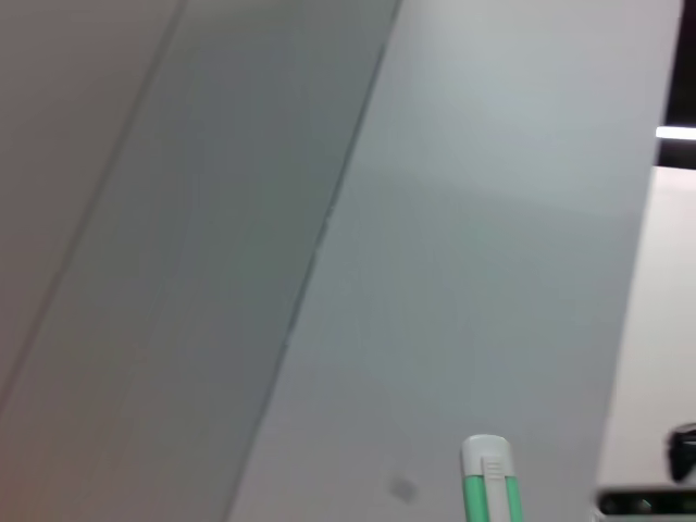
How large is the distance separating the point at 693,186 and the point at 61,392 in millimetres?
3190

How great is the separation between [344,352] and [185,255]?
28.1 centimetres

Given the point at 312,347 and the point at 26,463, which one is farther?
the point at 312,347

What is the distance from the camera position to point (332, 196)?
2.992ft

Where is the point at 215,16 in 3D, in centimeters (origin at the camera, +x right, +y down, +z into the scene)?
(-11.3, -22.5, 60.8)

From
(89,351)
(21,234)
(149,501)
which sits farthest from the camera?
(149,501)

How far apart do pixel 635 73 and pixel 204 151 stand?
22.66 inches

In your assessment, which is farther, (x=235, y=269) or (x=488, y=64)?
(x=488, y=64)

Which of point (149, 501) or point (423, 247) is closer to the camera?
point (149, 501)

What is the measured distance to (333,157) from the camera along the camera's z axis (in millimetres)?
893

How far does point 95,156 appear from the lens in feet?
1.666

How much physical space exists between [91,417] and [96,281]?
116 millimetres

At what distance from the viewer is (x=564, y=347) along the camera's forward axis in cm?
76.9

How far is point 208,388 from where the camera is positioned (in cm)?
70.9

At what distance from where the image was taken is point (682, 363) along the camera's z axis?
2.806m

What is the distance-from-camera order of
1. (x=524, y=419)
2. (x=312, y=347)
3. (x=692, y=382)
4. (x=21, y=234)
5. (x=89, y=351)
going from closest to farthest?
1. (x=21, y=234)
2. (x=89, y=351)
3. (x=524, y=419)
4. (x=312, y=347)
5. (x=692, y=382)

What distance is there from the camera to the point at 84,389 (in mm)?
540

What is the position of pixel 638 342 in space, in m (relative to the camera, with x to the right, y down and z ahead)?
(1.287, 0.337, 2.884)

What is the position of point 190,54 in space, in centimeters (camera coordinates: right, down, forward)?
(-13.2, -18.5, 58.8)

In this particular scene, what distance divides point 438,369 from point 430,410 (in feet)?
0.164

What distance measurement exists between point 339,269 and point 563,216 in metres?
0.289

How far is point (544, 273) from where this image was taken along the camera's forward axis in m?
0.804

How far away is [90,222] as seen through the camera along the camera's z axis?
516 mm
